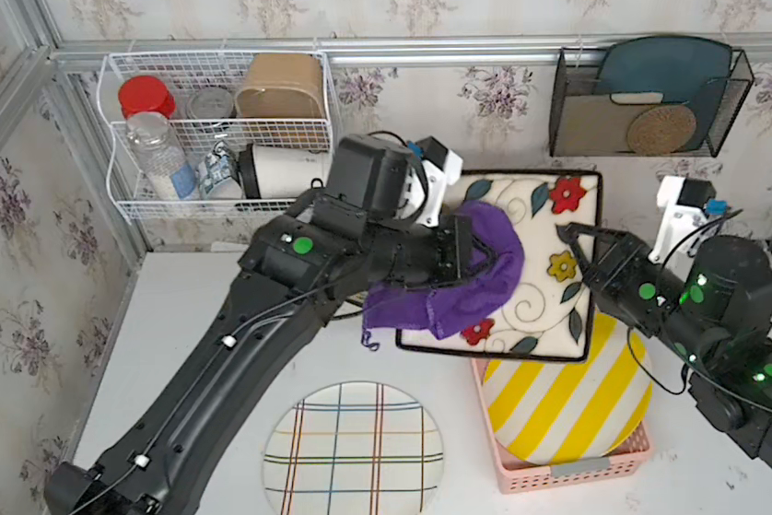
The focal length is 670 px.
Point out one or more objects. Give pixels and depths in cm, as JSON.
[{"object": "teal plate in organizer", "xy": [693, 73], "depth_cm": 97.3}, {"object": "clear plastic bottle", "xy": [147, 133], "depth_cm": 86.8}, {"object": "round cork coaster", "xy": [657, 129], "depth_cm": 98.7}]
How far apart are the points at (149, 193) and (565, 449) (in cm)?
68.3
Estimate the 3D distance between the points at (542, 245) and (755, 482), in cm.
50.0
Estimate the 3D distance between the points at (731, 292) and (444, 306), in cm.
28.8
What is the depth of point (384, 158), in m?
0.552
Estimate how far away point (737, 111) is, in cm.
95.9
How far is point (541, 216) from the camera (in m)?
0.732
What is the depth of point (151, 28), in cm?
96.3
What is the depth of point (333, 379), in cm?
104.5
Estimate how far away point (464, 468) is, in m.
0.949
